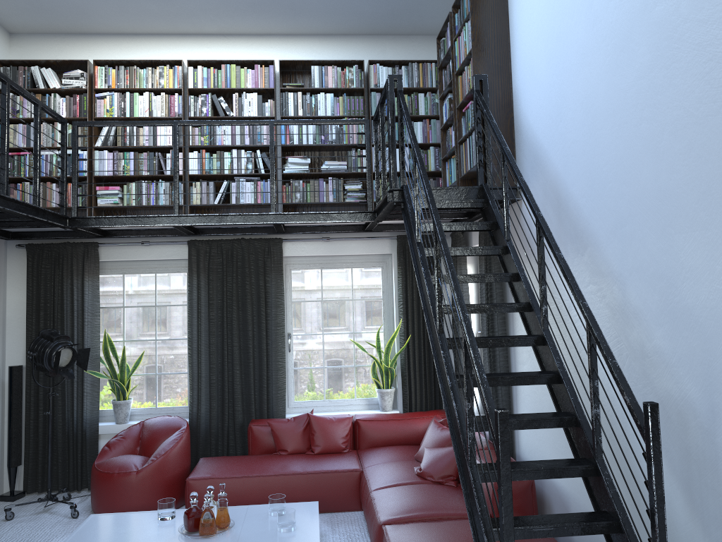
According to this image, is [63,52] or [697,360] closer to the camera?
[697,360]

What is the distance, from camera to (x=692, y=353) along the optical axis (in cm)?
251

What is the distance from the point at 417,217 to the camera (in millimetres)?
3859

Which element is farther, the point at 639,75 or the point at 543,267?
the point at 543,267

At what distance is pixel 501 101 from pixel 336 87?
216cm

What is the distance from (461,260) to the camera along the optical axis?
233 inches

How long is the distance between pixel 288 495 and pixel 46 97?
14.3 ft

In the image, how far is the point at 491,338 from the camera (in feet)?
10.8

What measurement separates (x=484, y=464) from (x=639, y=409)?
2.43 feet

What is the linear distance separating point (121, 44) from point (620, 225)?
539 centimetres

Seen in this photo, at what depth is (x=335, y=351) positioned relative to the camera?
6.47 m

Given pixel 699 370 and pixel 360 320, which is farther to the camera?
pixel 360 320

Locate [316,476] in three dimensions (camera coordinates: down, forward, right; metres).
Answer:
(1.90, 5.17, -0.36)

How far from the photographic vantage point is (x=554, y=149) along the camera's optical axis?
3850 mm

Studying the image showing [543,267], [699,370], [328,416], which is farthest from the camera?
[328,416]

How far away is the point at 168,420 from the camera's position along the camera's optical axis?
228 inches

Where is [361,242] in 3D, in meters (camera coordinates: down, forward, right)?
(-0.04, 6.44, 0.00)

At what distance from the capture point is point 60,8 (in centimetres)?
581

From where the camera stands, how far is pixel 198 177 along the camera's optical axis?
619cm

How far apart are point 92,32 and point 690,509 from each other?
6.44 m

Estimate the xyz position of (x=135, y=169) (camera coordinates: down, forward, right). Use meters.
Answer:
(-0.74, 6.06, -2.19)

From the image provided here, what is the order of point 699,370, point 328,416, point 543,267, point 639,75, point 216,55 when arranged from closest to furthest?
point 699,370
point 639,75
point 543,267
point 328,416
point 216,55

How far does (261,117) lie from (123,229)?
1746 millimetres
